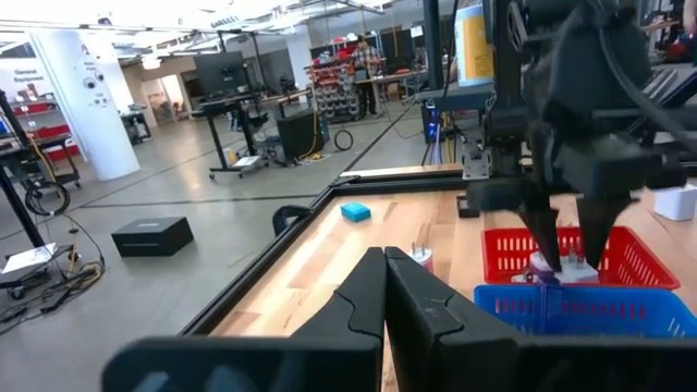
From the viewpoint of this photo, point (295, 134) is 408 cm away.
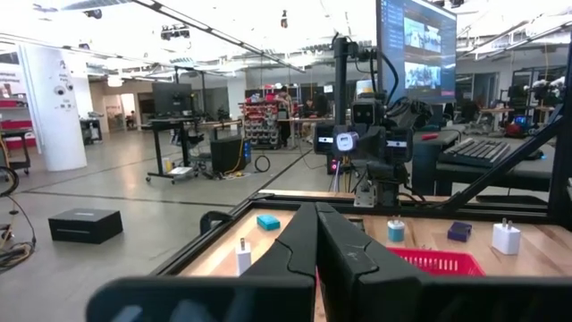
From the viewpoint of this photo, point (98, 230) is 246 cm away.
